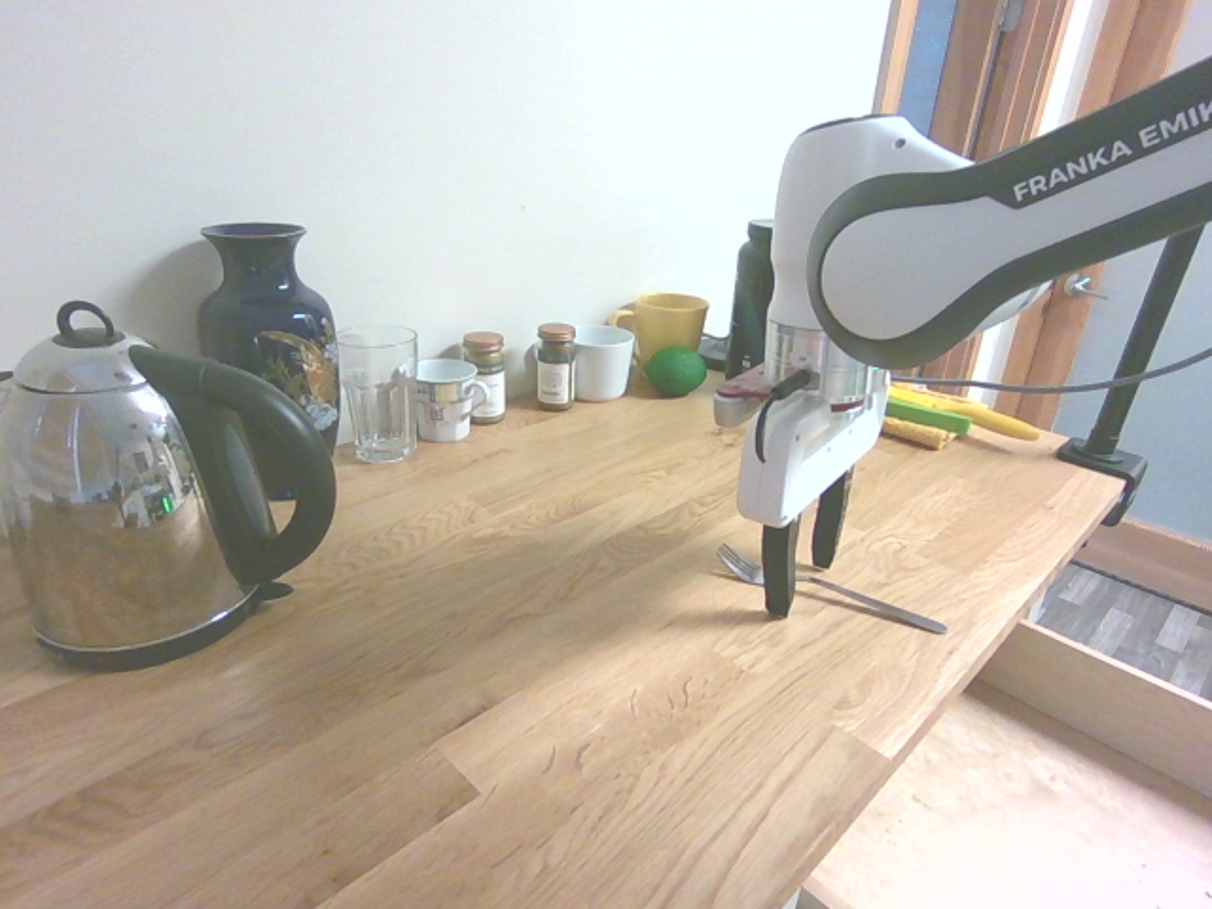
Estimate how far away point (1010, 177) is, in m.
0.331
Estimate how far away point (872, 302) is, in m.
0.374
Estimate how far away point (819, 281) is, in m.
0.396
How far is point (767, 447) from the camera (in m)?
0.486
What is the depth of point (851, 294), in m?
0.380
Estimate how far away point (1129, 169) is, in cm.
30.6
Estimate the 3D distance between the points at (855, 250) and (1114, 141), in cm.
11.2
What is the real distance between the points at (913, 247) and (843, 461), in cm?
24.4
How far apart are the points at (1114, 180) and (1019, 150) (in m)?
0.041
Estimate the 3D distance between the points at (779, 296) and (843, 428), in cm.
11.6
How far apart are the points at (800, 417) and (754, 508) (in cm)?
6.9
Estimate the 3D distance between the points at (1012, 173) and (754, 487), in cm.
23.8
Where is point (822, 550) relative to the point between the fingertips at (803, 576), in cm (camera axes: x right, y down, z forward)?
2.4, -1.9, 2.7
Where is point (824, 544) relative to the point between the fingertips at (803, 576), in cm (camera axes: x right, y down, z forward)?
2.4, -2.4, 2.4
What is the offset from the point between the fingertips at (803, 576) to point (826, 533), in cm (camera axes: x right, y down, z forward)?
2.5, -3.4, 1.9
